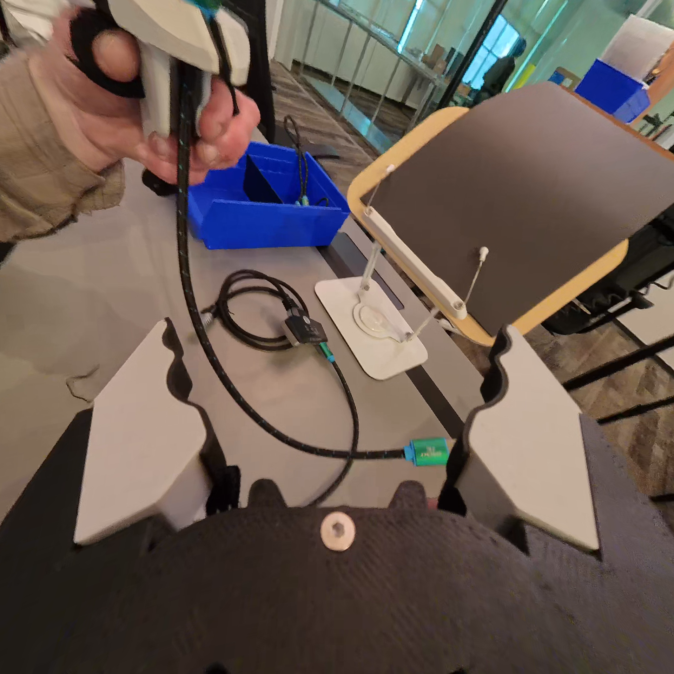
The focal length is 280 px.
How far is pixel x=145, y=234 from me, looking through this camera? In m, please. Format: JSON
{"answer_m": 0.456}
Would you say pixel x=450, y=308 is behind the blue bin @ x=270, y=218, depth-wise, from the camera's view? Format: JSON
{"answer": false}
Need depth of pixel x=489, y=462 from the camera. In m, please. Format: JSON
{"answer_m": 0.065}
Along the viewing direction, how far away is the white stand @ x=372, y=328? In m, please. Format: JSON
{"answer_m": 0.527}
